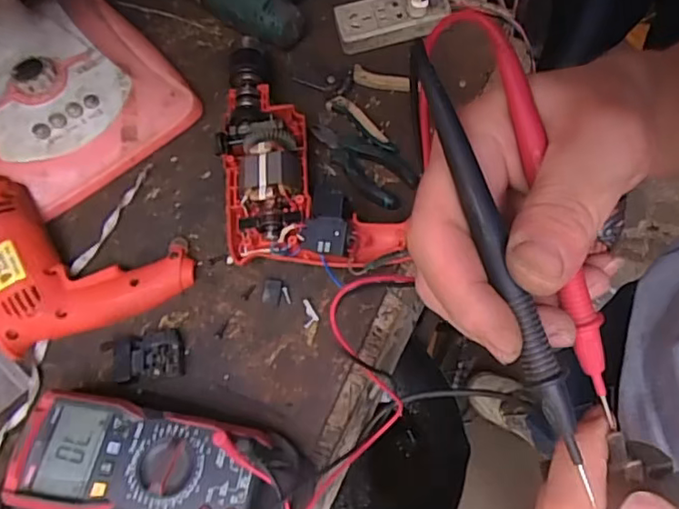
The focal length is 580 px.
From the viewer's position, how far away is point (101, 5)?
713 mm

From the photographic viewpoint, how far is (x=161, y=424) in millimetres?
489

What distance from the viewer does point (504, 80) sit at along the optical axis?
0.187m

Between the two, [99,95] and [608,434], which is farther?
[99,95]

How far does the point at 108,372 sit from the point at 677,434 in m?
0.461

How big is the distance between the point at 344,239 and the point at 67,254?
0.283 metres

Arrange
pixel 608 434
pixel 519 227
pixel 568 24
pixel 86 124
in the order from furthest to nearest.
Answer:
pixel 568 24, pixel 86 124, pixel 608 434, pixel 519 227

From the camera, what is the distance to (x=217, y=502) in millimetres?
464

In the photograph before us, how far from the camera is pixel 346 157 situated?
0.604 meters

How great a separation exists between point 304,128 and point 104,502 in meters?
0.364

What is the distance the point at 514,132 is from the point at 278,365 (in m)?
0.393

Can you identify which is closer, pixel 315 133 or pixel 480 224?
pixel 480 224

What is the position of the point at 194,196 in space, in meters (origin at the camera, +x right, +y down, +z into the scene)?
(-0.148, -0.061, 0.622)

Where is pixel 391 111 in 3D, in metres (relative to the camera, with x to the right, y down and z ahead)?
(0.059, -0.161, 0.646)

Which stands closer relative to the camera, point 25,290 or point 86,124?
point 25,290

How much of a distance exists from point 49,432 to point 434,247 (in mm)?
422

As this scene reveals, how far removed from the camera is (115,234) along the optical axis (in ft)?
1.993

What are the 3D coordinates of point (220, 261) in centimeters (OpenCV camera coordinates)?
(-11.4, 0.6, 58.6)

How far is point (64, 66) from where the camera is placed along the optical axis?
0.629 m

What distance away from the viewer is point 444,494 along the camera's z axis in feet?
2.441

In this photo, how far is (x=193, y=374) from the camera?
1.790 feet

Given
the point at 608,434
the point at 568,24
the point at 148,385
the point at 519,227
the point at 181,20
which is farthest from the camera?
the point at 568,24

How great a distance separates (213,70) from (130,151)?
0.468 ft
